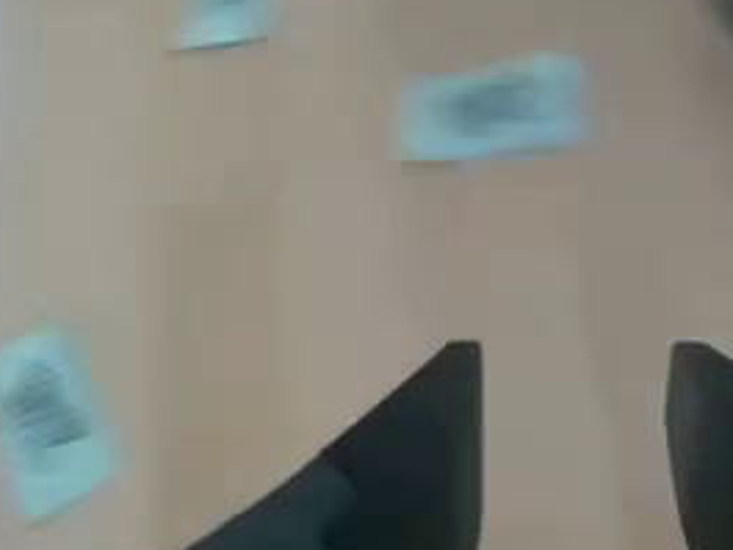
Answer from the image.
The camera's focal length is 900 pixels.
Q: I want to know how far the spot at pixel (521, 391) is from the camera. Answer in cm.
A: ~26.3 cm
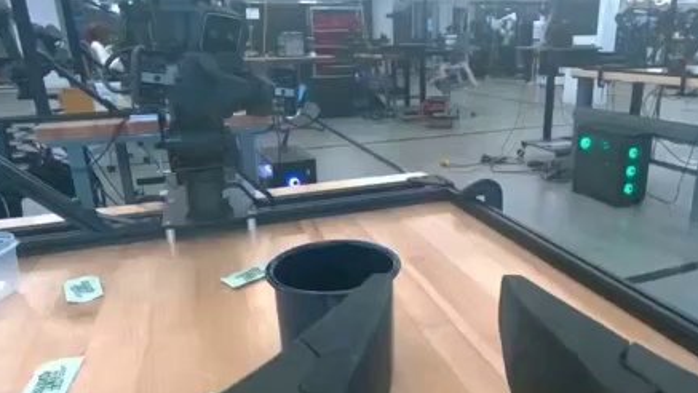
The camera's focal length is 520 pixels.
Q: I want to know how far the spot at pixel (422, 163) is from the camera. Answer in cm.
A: ~425.8 cm
